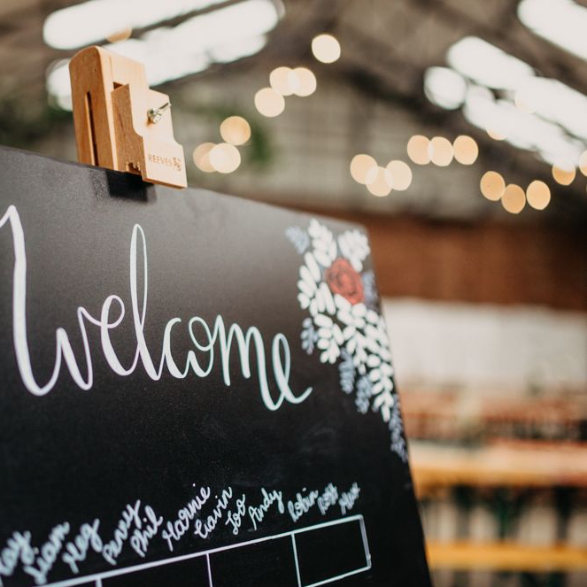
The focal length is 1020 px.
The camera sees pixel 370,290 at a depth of 85.2 cm.
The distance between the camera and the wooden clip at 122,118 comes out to 69.2 cm.
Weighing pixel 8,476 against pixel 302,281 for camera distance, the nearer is pixel 8,476.
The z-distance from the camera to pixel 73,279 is 64.1 cm.
